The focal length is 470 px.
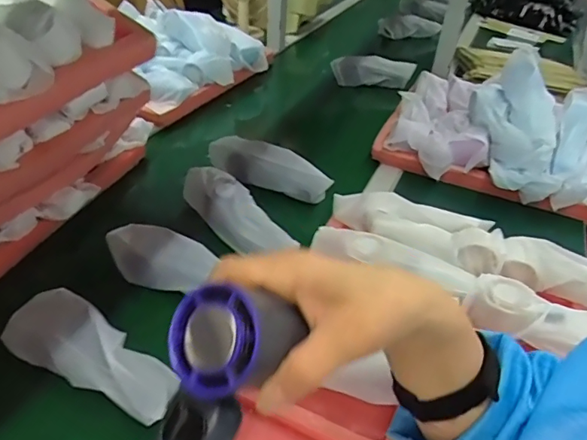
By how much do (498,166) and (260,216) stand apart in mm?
397

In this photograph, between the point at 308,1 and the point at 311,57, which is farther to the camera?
the point at 311,57

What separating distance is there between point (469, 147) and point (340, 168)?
27.92 inches

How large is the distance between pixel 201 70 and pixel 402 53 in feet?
3.17

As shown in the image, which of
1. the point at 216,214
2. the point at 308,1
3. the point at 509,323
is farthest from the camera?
the point at 308,1

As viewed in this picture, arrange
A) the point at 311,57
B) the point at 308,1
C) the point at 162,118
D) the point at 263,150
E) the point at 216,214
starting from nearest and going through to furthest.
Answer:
1. the point at 216,214
2. the point at 263,150
3. the point at 162,118
4. the point at 308,1
5. the point at 311,57

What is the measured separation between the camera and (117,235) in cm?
58.2

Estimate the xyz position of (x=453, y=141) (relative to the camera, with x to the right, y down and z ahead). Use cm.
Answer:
(26.5, -12.9, 77.7)

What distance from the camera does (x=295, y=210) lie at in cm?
76.2

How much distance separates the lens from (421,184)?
83.7 centimetres

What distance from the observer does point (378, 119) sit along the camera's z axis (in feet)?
4.04

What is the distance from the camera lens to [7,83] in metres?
0.47

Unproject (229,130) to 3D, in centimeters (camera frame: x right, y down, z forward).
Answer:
(-13.8, -19.5, 103.4)

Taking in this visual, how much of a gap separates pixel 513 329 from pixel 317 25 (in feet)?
4.06

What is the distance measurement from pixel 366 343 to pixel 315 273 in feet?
0.15

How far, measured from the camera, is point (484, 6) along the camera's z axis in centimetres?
185.5

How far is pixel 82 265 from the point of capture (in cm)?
69.0

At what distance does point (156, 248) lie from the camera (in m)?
0.56

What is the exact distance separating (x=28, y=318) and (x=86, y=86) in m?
0.27

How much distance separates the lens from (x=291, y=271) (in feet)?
0.83

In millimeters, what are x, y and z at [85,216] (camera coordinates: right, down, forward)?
(-304, -6, 703)

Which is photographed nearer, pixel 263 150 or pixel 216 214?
pixel 216 214

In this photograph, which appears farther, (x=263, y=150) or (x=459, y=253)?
(x=263, y=150)
